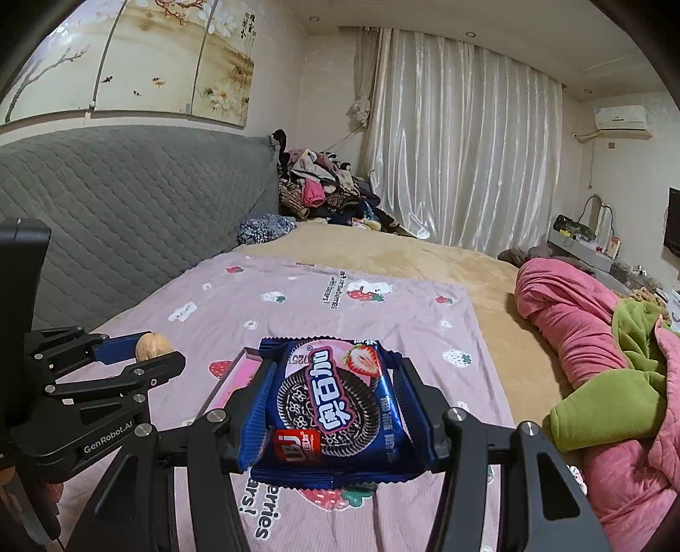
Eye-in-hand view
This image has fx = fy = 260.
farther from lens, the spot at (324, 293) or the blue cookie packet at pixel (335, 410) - the spot at (324, 293)
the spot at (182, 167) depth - 0.83 m
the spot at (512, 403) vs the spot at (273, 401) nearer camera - the spot at (273, 401)
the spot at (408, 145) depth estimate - 2.15 m
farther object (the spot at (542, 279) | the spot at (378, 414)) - the spot at (542, 279)
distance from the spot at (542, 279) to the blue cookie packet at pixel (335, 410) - 0.91 m
